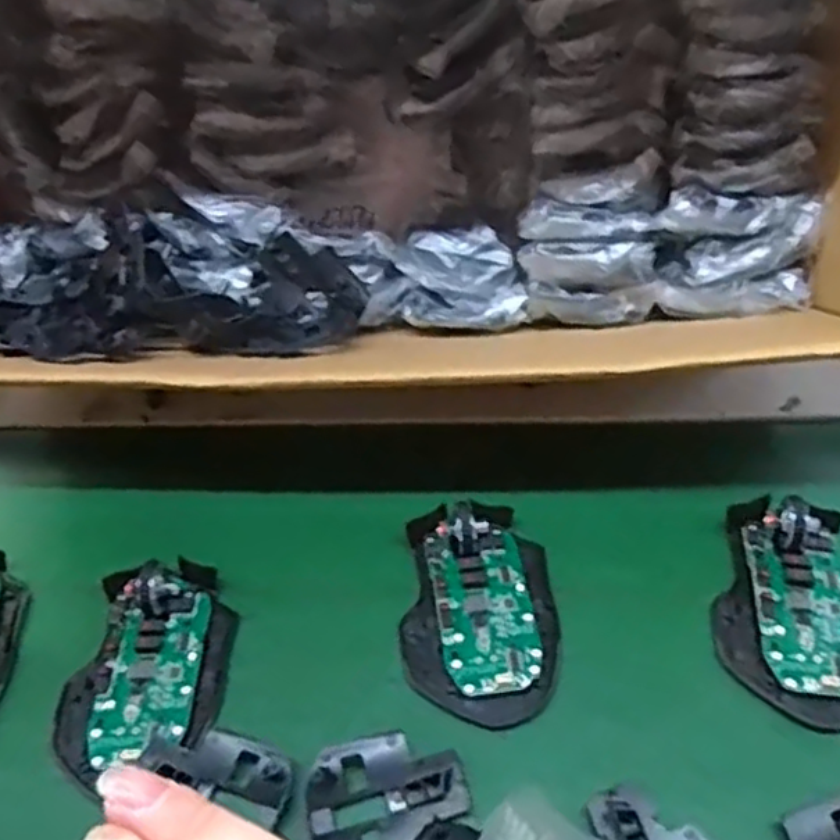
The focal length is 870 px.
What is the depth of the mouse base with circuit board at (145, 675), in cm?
41.2
